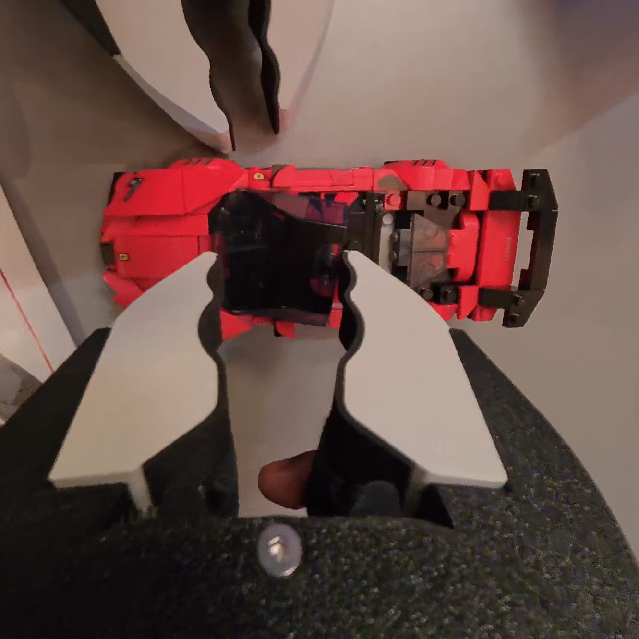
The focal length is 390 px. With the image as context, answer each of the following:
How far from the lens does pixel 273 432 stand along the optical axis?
209 mm

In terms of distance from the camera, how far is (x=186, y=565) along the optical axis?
0.05 m

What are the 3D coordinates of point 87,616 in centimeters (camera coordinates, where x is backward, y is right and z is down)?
(-4.5, -2.7, 3.3)

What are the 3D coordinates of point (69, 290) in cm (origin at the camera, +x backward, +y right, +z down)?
(-16.0, -11.0, -1.3)

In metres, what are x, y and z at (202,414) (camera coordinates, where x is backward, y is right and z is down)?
(-0.072, -0.022, 0.017)

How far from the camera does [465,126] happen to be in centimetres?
17.9

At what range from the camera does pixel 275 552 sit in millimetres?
55

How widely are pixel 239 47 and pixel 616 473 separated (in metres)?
0.33

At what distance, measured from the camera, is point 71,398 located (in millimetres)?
72

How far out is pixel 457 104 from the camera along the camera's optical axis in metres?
0.17

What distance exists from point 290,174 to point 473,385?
9.8cm

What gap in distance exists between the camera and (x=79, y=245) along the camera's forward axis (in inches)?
6.09

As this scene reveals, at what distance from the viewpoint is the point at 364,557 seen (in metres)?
0.05

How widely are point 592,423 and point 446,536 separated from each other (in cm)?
25.4

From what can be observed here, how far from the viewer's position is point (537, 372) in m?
0.24
